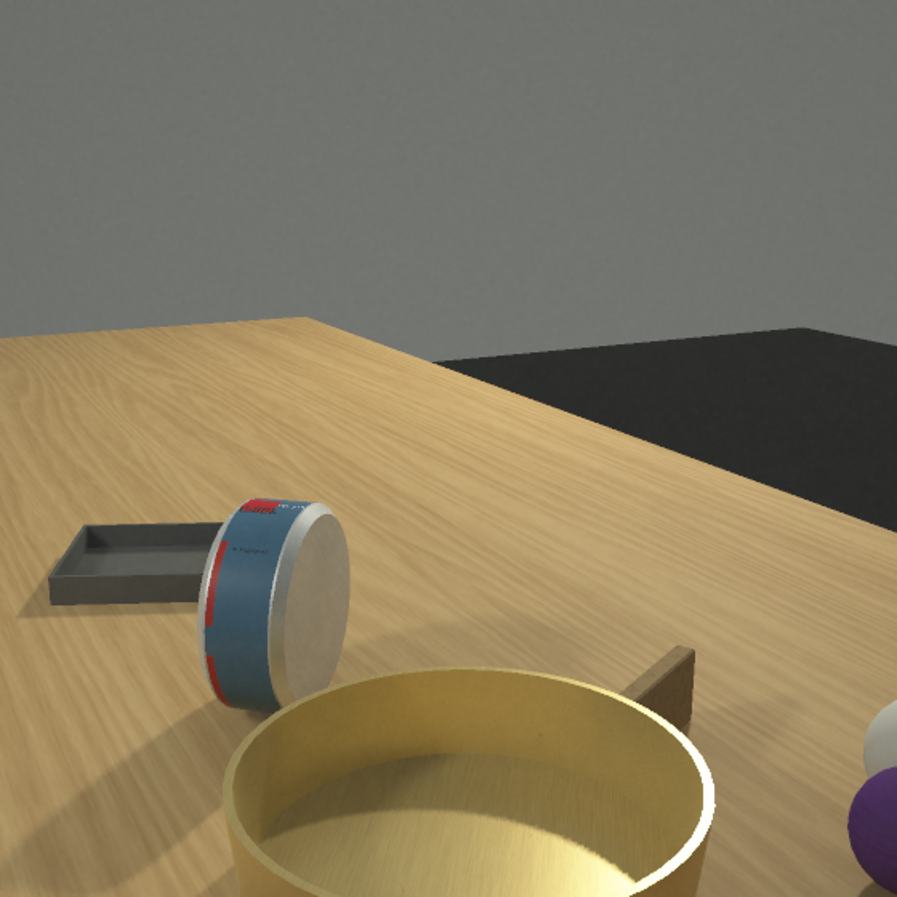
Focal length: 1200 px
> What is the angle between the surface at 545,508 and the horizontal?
roughly 0 degrees
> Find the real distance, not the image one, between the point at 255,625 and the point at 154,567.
roughly 8.5 inches
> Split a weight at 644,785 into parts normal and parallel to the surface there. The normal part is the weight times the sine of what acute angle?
roughly 7 degrees
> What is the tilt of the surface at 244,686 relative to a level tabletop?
roughly 65 degrees
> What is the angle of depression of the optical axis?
roughly 15 degrees
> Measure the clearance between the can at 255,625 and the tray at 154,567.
roughly 2.8 inches
